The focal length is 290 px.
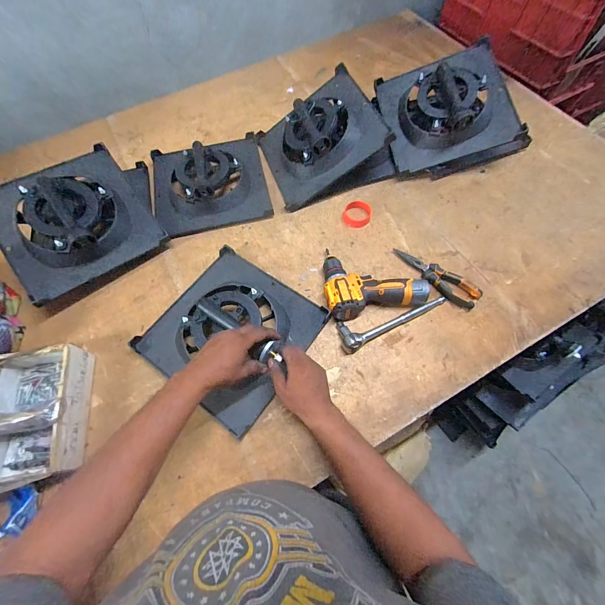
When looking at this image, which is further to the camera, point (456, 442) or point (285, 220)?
point (456, 442)

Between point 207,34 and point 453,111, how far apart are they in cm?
76.3

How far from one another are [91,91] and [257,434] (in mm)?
1065

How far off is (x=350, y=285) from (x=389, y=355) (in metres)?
0.162

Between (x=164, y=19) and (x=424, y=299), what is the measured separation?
1.043 m

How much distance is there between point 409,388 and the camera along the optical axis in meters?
0.569

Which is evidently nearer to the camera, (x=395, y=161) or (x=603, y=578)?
(x=395, y=161)

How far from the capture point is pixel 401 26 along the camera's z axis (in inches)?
40.74

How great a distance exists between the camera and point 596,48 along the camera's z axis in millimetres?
947

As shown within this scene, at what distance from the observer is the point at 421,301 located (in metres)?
0.601

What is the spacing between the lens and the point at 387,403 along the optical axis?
55.8 cm

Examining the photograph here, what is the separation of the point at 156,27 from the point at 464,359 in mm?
1183

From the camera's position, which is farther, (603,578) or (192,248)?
(603,578)

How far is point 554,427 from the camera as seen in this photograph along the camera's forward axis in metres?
1.262

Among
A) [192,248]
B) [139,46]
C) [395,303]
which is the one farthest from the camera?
[139,46]

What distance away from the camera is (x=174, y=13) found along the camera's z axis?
82.8 centimetres

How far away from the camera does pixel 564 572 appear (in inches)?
42.43

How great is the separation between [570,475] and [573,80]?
1526 millimetres

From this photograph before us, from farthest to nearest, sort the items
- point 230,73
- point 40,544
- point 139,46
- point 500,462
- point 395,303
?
point 500,462 > point 230,73 > point 139,46 > point 395,303 > point 40,544

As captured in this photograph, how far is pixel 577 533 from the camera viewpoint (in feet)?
3.691

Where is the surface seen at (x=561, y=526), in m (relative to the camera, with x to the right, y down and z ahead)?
(0.997, 0.863, 1.134)

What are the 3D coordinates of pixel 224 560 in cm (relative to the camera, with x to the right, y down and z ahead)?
(-6.7, 22.0, 25.1)

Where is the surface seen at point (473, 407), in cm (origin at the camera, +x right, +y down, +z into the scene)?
(57.8, 35.4, 99.1)
